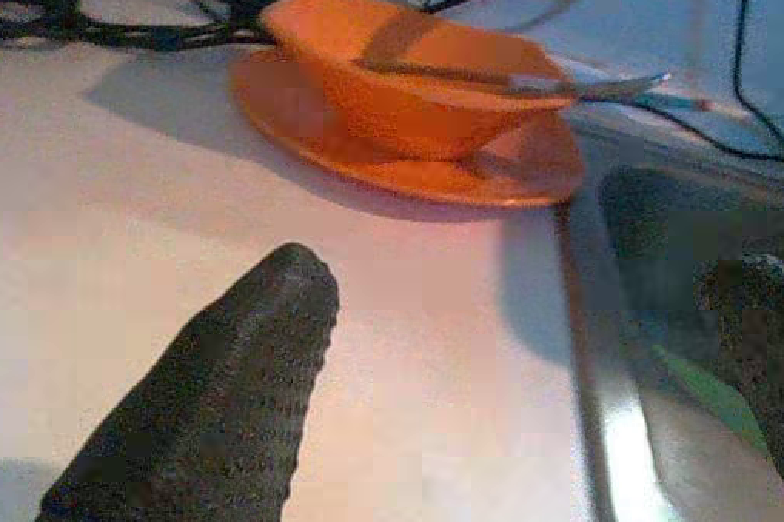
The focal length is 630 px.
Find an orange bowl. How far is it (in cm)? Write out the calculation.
Position in the image: (421, 131)
Edge pixels: (280, 44), (530, 116)
Apparent span = sqrt((530 - 280)^2 + (116 - 44)^2) = 260 px
Actual span: about 13.2 cm
Depth = focal length * actual span / apparent span = 630 * 13.2 / 260 = 32.0 cm
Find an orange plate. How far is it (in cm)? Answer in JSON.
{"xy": [530, 167], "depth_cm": 40.4}
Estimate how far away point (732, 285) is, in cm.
9.6
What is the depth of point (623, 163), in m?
0.483
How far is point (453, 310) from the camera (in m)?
0.263
